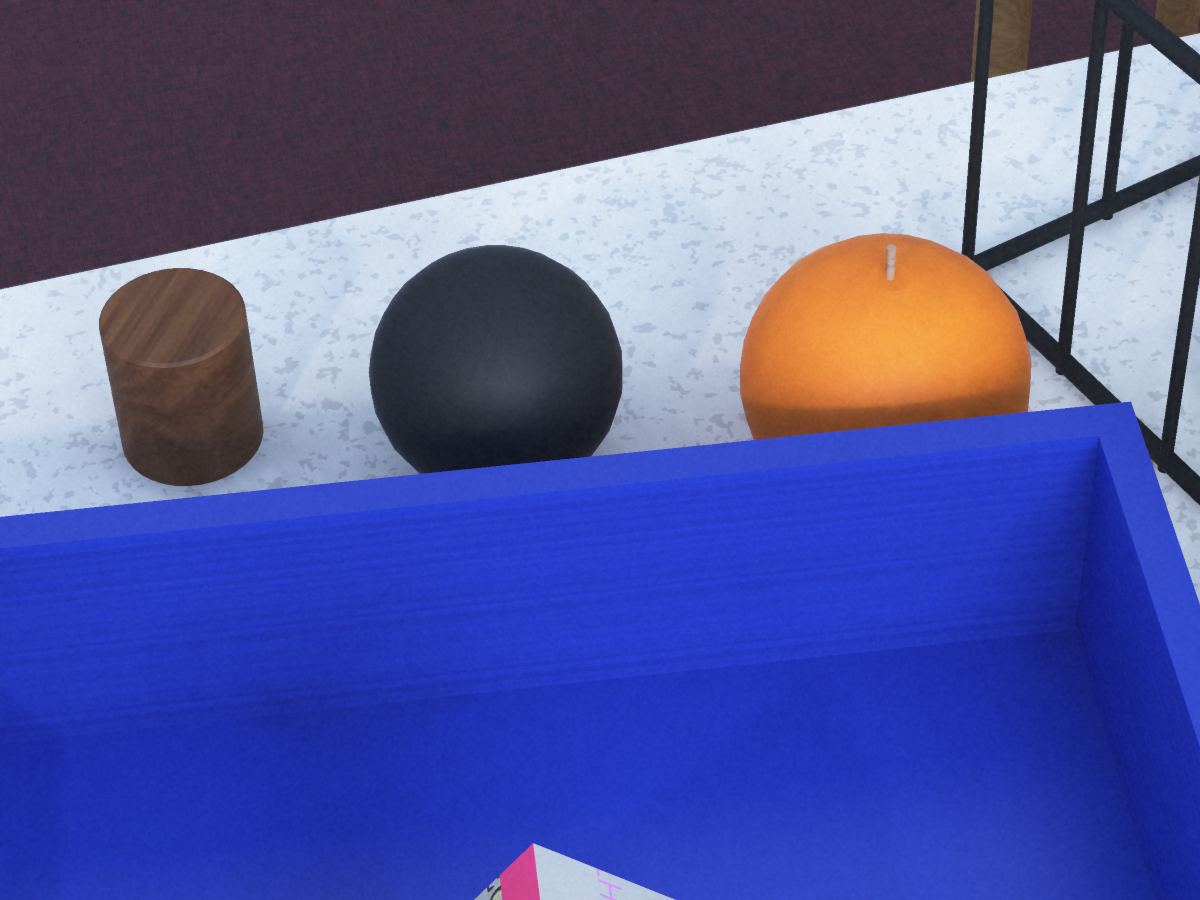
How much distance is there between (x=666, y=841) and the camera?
75.9cm

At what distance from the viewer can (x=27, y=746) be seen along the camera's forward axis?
78.6 cm

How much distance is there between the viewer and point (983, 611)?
2.607 feet

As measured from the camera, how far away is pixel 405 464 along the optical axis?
2.815 feet

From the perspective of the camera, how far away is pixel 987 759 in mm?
774

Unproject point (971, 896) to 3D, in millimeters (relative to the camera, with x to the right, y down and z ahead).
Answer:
(90, 108, 745)

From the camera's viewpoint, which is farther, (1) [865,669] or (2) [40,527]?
(1) [865,669]

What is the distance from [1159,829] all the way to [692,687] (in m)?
0.13

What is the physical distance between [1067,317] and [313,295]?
221mm

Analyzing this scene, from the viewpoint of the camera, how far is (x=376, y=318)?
901mm

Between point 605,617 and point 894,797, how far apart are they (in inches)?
3.37

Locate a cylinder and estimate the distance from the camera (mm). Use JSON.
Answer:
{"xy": [182, 376], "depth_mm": 824}

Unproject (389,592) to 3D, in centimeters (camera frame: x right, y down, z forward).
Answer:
(-5.2, 3.5, 76.3)

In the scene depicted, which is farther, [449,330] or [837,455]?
[449,330]

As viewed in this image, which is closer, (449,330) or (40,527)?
(40,527)

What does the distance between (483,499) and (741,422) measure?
141 millimetres

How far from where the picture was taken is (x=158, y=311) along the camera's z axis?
0.83m

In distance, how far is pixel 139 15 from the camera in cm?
218.9
